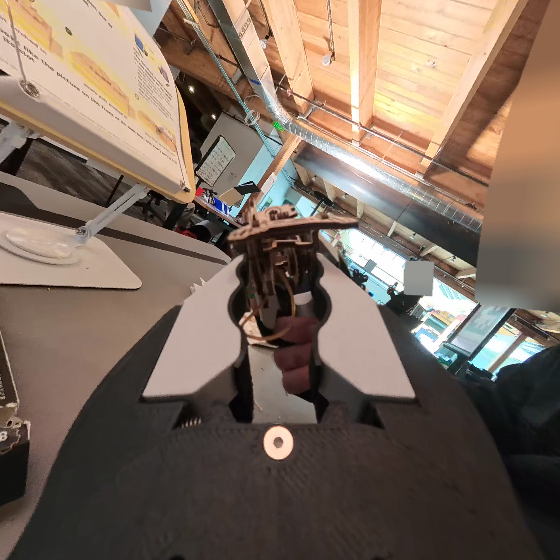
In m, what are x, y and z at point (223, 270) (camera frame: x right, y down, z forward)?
(-0.028, -0.004, 0.115)

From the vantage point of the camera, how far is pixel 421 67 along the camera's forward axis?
2.760 m

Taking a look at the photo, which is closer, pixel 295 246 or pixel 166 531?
pixel 166 531

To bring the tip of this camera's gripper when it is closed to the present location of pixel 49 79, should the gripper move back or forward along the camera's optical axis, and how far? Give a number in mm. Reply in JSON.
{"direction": "forward", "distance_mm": 65}

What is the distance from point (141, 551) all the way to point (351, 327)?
70mm

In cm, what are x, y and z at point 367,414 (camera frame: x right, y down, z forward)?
(2.3, 3.5, 6.2)

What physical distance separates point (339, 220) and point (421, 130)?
4.663 m

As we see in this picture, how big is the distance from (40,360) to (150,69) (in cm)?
42.3

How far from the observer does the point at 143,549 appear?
3.7 centimetres

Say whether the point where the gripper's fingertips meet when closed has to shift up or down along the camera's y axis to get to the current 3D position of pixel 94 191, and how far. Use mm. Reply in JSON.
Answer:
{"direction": "up", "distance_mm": 1112}

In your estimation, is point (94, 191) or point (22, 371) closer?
point (22, 371)

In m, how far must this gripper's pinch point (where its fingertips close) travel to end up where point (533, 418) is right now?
0.330

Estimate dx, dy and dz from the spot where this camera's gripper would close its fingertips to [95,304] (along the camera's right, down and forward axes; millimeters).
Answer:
(-228, 45, 139)

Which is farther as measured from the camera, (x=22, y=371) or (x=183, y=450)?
(x=22, y=371)

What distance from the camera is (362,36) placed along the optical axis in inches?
99.41

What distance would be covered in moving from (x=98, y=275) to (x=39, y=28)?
0.853 feet

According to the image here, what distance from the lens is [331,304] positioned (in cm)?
9.3

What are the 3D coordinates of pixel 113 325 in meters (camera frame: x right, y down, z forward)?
(-0.197, 0.054, 0.279)

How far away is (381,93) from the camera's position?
3.448m

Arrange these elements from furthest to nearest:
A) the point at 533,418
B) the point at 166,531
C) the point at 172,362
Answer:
1. the point at 533,418
2. the point at 172,362
3. the point at 166,531

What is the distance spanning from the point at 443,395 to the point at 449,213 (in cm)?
439.7

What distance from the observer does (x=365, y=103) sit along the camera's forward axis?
137.42 inches

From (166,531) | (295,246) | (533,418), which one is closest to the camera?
(166,531)

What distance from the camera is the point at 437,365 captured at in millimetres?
69

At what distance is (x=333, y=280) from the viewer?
0.107m

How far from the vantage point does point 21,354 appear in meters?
0.190

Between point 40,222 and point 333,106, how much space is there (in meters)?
5.261
